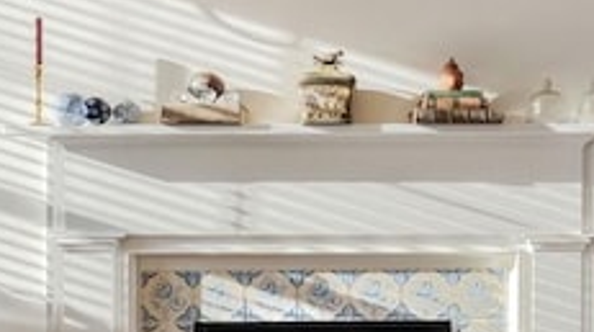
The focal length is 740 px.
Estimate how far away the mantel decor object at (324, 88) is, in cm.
221.3
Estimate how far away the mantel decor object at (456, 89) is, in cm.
219.5
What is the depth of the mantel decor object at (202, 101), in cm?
221.3
